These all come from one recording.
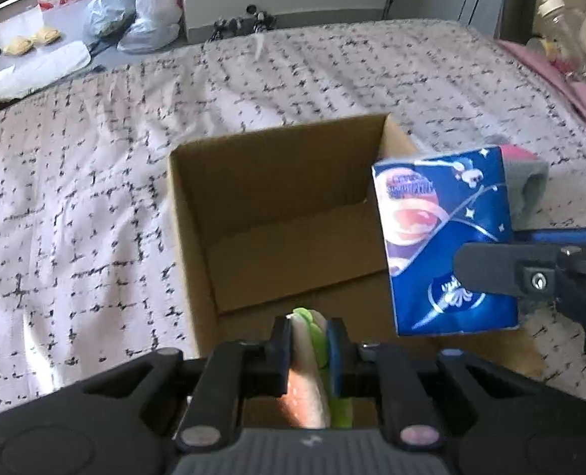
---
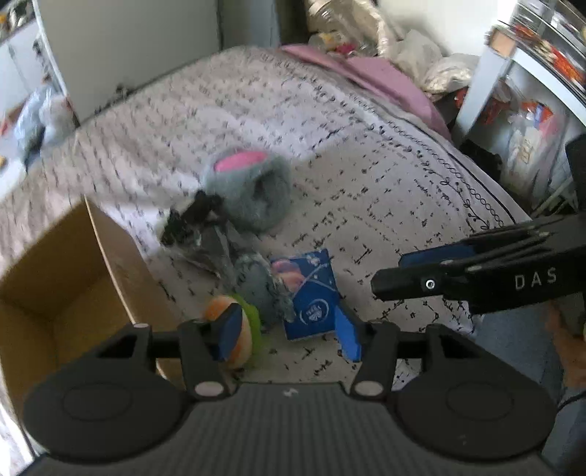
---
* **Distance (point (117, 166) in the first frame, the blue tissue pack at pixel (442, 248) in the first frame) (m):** 0.333
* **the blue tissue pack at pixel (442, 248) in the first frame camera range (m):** 0.135
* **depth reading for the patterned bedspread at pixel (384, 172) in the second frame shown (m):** 0.335
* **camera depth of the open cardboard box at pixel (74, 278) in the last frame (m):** 0.215
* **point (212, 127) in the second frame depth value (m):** 0.379
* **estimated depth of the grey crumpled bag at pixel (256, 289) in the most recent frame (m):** 0.229
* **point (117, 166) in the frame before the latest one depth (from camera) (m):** 0.354
